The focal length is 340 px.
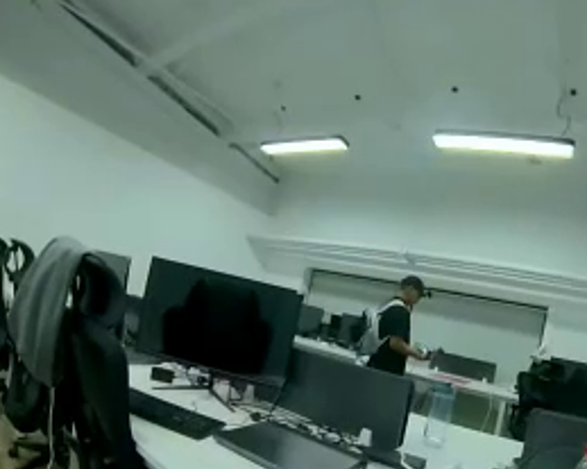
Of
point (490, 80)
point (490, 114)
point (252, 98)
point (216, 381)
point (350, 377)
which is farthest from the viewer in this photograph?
point (252, 98)

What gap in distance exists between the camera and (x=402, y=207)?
14.732ft

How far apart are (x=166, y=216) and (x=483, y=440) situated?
443.3cm

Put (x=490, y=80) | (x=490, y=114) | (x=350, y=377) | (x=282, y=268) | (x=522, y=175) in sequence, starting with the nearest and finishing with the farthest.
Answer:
(x=350, y=377) < (x=490, y=80) < (x=490, y=114) < (x=522, y=175) < (x=282, y=268)

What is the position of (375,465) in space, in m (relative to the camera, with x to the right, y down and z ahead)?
(0.183, 0.639, 0.805)

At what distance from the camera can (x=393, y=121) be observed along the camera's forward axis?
3.750 m

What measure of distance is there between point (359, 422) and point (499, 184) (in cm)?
373.7

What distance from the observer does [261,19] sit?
9.704 ft

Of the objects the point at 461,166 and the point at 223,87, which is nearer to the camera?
the point at 461,166

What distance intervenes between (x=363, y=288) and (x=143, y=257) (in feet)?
9.439

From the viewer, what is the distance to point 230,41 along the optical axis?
12.072ft

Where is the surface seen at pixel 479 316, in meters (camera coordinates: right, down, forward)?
(2.179, 0.941, 3.606)

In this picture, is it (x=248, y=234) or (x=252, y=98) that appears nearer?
(x=252, y=98)

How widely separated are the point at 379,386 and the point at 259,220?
5.009 metres

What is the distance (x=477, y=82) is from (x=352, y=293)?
3253 millimetres

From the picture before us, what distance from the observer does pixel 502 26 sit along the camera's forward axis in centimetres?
213.7

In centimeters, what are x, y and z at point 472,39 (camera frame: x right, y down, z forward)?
(124.3, -162.1, 238.5)

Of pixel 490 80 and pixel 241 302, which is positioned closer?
pixel 241 302

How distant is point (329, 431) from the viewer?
1.028 metres

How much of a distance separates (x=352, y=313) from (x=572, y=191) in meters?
3.378

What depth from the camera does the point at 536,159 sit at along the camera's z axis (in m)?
2.594

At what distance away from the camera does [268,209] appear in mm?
6034

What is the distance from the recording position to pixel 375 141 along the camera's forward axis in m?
4.271
